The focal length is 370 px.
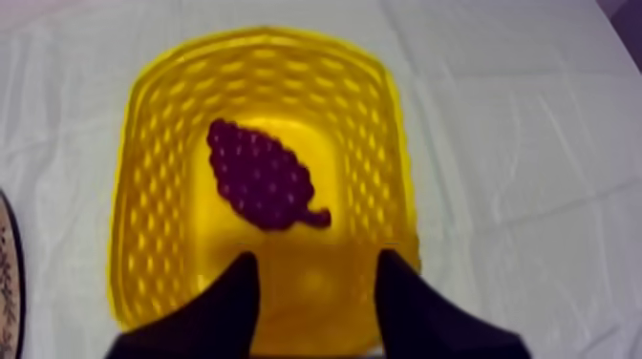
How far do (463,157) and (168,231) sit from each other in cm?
27.6

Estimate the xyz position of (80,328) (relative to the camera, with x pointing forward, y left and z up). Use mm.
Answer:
(252, 218, -129)

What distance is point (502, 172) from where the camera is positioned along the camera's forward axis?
1.156 ft

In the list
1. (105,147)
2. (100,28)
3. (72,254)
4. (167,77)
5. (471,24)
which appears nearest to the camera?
(167,77)

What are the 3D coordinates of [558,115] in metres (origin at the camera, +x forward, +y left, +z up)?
(0.391, -0.280, 0.081)

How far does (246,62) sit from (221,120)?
6.5 cm

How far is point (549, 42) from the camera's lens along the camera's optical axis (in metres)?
0.435

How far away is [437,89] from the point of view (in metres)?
0.374

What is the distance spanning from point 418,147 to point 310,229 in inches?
5.14

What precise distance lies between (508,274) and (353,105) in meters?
0.214

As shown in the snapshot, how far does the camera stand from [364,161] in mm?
288

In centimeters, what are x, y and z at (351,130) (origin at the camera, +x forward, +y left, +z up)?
(30.9, -1.7, 4.2)

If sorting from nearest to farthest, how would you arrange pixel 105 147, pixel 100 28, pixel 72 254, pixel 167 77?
pixel 167 77 < pixel 72 254 < pixel 105 147 < pixel 100 28

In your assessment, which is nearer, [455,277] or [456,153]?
[455,277]

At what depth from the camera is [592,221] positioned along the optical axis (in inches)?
13.78

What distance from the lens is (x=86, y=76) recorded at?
1.078 ft

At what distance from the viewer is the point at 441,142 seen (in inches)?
13.91

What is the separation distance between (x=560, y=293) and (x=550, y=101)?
0.760ft

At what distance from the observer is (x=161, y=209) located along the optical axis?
250 mm

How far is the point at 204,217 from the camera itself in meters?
0.298

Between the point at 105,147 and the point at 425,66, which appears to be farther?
the point at 425,66

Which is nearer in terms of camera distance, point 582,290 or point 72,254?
point 72,254

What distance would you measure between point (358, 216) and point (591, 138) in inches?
13.21
